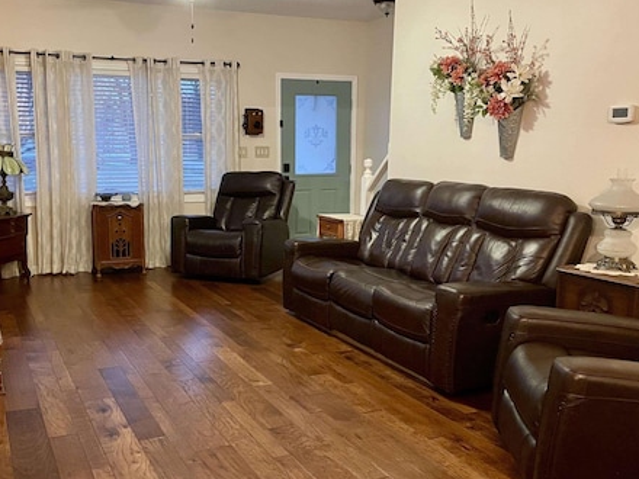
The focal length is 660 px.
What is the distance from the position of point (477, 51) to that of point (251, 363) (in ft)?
8.49

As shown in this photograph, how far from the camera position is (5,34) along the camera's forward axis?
19.7 feet

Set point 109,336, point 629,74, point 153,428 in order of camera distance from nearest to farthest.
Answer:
1. point 153,428
2. point 629,74
3. point 109,336

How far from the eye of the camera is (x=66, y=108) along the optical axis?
246 inches

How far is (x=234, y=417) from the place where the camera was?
3088 millimetres

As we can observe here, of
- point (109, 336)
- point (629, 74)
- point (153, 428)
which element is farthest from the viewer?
point (109, 336)

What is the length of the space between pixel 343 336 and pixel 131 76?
147 inches

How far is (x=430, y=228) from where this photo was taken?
4.48 m

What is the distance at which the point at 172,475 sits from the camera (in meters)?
2.53

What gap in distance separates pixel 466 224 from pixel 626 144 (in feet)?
3.33

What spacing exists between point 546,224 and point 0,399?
9.94 feet

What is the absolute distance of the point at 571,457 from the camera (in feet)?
6.96

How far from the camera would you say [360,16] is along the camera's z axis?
293 inches

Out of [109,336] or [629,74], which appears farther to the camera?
[109,336]

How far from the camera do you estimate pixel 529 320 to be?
2761 mm

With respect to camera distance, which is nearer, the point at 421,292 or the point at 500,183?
the point at 421,292

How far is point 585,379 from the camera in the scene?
2077 mm

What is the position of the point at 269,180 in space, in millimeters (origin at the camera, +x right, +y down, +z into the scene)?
(-499, -579, 6496)

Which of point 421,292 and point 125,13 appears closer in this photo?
point 421,292

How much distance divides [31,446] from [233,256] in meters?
3.43

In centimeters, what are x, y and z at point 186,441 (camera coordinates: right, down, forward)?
(-58, 89, 282)

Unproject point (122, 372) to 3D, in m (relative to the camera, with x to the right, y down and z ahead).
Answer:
(-1.12, 0.75, 3.64)

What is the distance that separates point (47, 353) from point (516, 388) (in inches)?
110
